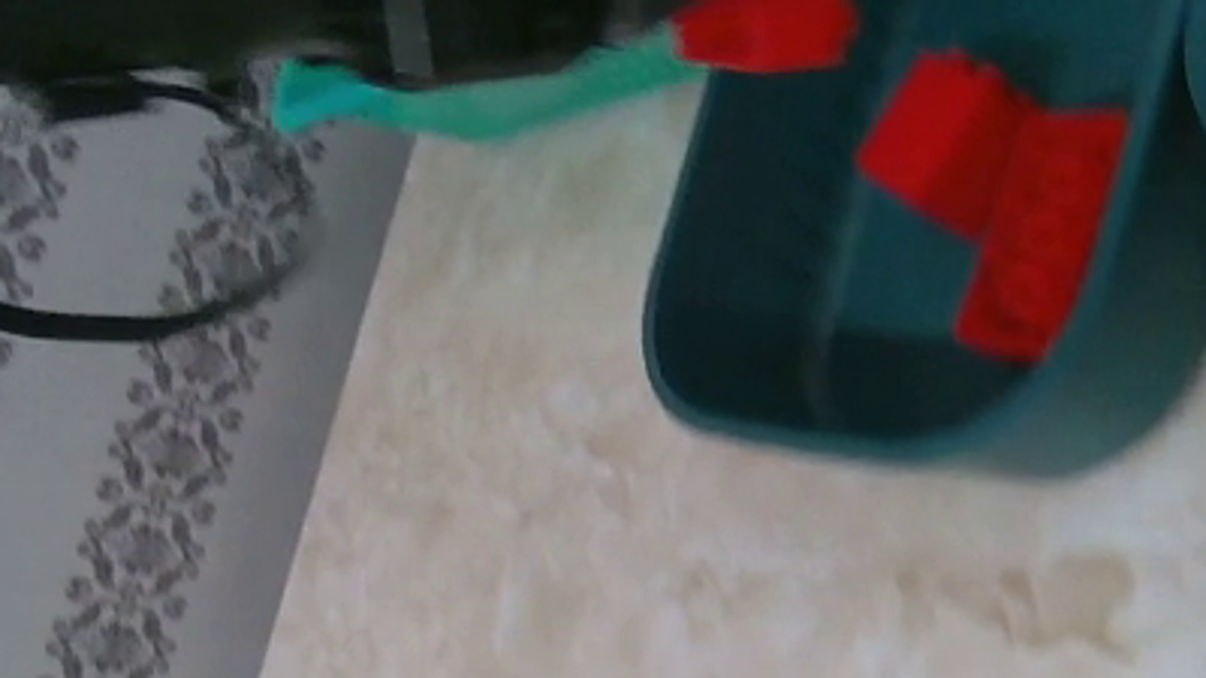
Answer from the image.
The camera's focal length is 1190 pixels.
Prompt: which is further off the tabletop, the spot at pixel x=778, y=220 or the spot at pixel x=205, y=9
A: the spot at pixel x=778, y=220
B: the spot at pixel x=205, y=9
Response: B

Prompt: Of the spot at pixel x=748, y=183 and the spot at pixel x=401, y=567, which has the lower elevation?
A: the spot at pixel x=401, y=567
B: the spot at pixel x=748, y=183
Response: A

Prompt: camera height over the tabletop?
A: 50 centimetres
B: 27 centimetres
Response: B

